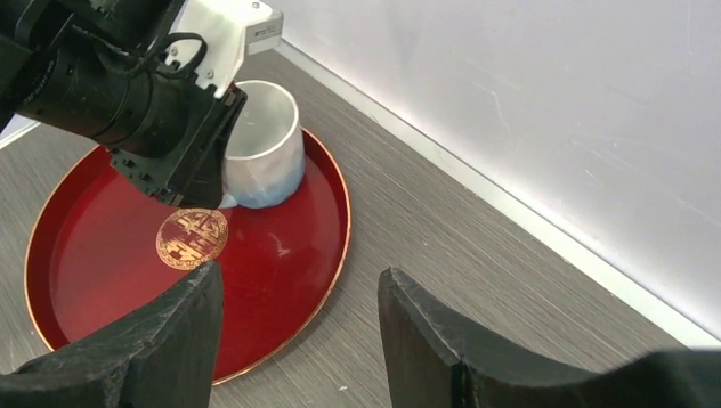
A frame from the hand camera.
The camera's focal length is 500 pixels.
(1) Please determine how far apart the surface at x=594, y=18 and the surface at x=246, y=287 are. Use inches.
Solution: I get 12.8 in.
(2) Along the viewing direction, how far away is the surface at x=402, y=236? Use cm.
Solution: Its depth is about 45.4 cm.
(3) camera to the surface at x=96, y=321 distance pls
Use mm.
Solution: Looks like 408 mm.
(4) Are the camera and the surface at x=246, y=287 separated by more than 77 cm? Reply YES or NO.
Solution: NO
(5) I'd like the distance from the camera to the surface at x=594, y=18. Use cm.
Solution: 32.5 cm from the camera.
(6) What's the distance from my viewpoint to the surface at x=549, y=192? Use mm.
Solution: The camera is 452 mm from the surface at x=549, y=192.
